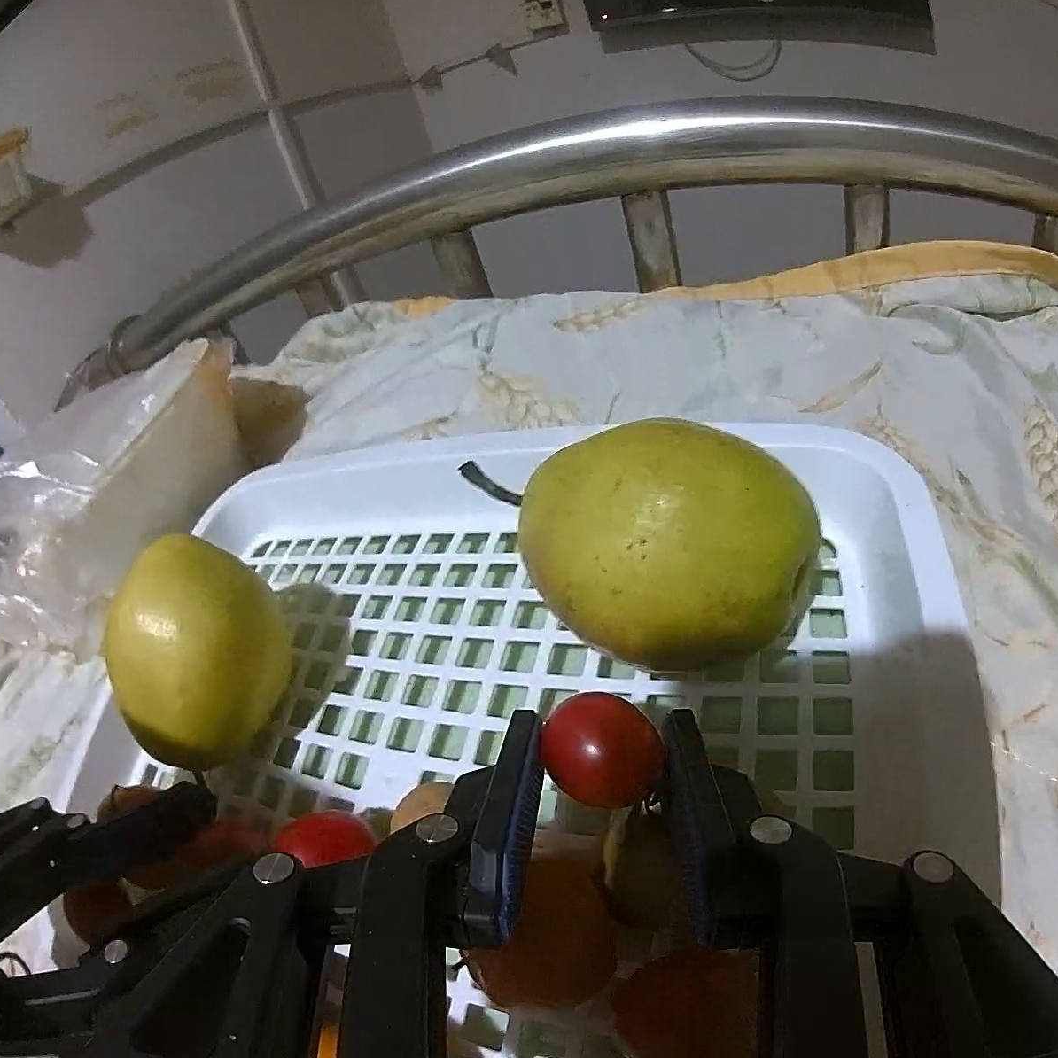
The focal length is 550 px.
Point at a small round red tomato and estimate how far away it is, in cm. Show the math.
Position in the image: (602, 752)
Edges: (552, 714), (651, 788)
Size in the image = √((651 − 552)² + (788 − 714)²) = 124 px
True size ≈ 2.6 cm
Distance = focal length × true size / size in the image = 550 × 2.6 / 124 = 11.5 cm
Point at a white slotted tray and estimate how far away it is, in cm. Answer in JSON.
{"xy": [424, 636], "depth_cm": 18.0}
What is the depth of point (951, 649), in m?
0.11
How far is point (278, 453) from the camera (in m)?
0.28
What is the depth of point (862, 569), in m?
0.16
